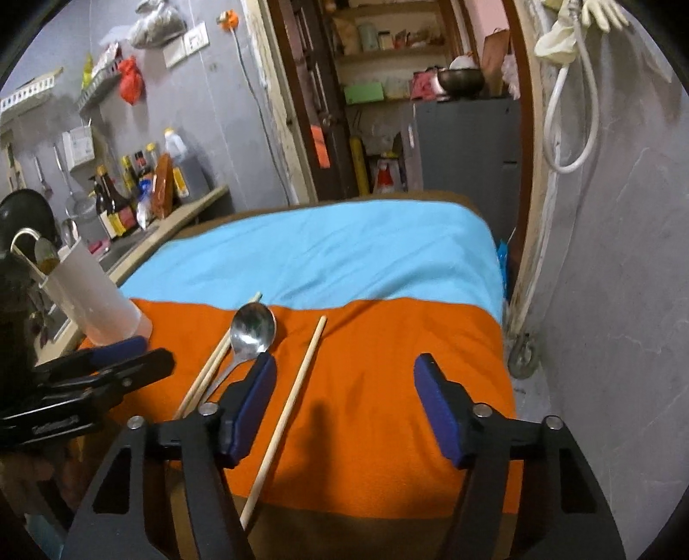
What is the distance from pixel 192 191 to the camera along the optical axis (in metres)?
0.65

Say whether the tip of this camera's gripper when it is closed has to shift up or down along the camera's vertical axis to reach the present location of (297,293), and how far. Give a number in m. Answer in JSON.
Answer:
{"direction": "up", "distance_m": 0.031}

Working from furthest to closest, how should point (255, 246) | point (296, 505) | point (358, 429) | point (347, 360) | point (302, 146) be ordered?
point (302, 146)
point (255, 246)
point (347, 360)
point (358, 429)
point (296, 505)

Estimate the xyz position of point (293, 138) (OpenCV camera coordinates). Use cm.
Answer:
(-13.0, -39.7, 61.7)

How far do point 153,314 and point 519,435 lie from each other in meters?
0.33

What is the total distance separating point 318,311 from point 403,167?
60.47 inches

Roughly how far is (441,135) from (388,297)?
0.89 metres

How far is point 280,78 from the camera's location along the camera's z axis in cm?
51.7

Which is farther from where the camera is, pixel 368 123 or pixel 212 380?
pixel 368 123

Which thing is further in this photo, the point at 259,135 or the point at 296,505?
the point at 259,135

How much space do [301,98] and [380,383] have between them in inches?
31.38

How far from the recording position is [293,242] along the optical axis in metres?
0.28

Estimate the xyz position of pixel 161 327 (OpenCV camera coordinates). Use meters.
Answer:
(-0.194, 0.043, 0.234)

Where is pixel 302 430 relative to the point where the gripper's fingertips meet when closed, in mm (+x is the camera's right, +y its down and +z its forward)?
(-24, 46, 7)

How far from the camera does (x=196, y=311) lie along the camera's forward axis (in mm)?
242

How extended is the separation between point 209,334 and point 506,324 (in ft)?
3.54

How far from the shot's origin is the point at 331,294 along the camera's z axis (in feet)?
0.72

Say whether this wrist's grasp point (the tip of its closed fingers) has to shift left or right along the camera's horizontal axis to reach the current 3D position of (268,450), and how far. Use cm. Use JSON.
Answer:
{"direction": "left", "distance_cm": 4.2}

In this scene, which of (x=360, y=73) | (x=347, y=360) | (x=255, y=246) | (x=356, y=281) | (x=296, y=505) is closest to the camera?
(x=296, y=505)

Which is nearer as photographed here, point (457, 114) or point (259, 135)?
point (259, 135)

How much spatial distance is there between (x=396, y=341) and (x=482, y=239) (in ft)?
0.50

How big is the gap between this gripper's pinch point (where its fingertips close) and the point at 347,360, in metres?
0.04

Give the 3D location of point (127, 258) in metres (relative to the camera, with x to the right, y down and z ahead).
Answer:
(-0.493, -0.067, 0.459)

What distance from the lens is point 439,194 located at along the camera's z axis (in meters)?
0.30

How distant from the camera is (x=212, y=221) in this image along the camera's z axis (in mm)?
404

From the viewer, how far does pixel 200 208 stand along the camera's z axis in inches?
24.32

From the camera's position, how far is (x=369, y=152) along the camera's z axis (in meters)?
1.68
